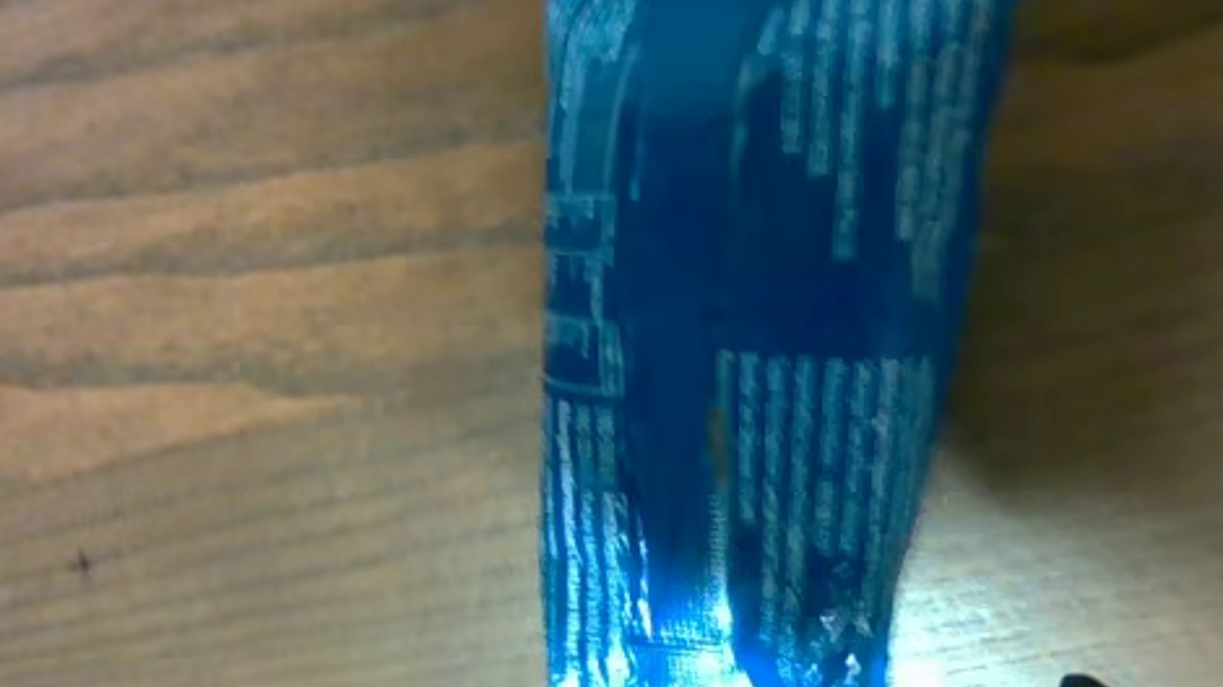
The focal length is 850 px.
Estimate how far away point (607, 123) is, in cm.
8.9
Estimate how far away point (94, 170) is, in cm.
13.4
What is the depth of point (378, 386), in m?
0.134
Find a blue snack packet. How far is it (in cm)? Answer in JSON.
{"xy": [771, 113], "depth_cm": 8.5}
